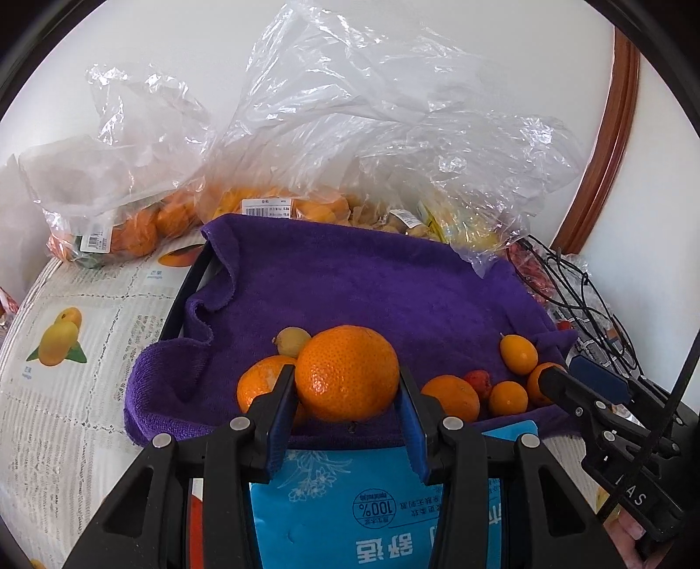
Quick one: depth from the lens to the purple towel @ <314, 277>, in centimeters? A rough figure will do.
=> 25 cm from the camera.
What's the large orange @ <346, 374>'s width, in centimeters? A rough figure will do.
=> Roughly 4 cm.
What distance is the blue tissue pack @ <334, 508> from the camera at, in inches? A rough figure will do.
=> That's 3 in.
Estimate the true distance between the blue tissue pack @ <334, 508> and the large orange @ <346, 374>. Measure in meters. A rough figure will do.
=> About 0.05 m.
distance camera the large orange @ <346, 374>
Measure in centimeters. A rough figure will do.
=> 9 cm or so.
